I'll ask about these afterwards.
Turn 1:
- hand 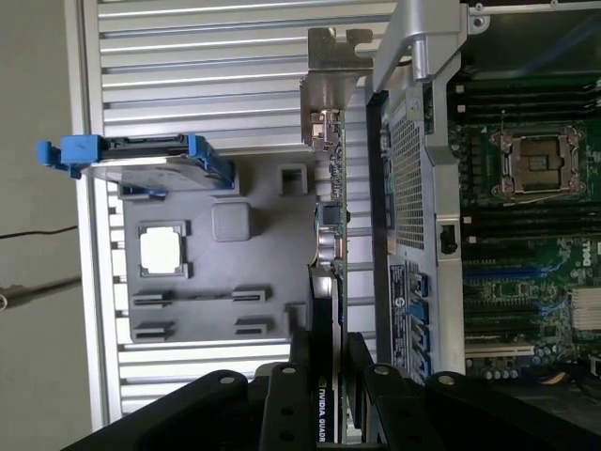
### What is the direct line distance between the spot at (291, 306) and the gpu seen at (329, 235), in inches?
10.4

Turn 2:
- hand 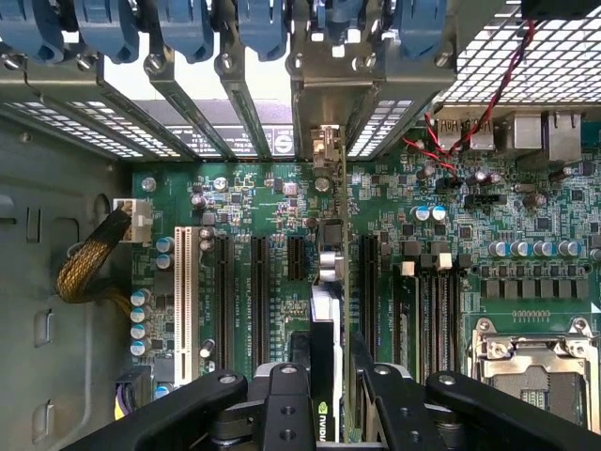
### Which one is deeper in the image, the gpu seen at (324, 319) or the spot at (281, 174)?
spot at (281, 174)

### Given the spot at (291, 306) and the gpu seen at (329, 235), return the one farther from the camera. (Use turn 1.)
spot at (291, 306)

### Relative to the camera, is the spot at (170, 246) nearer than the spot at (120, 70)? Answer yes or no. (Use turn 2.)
No

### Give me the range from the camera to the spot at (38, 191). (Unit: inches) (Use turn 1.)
50.8

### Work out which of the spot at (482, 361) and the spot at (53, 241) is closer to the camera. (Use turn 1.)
spot at (482, 361)

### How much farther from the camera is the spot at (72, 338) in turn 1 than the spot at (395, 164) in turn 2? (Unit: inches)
41.9

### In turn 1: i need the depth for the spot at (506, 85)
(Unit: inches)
15.4

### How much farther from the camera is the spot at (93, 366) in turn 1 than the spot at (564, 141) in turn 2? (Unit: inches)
9.5

